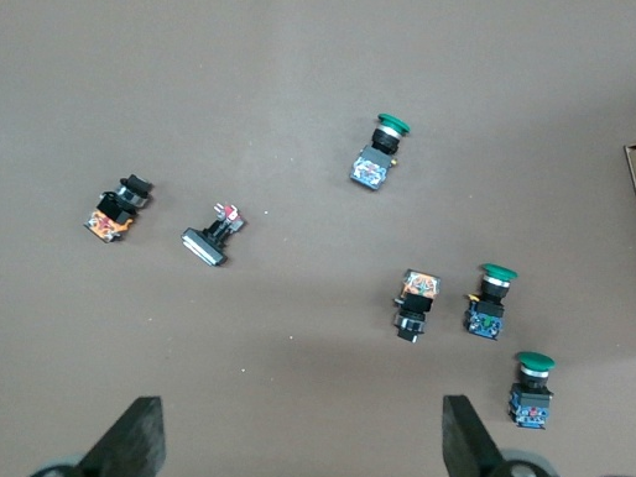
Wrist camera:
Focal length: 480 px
### What's the depth to the spot at pixel (x=613, y=98) in metres? A rough figure will do. Return JSON.
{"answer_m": 0.52}

### Depth of the spot at pixel (x=317, y=277) from the viewer in metres? A rough figure will do. Return JSON.
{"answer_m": 0.55}

### Could you estimate how far the spot at pixel (x=496, y=47) is from the camera in metres? A rough figure will do. Return JSON.
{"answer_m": 0.52}

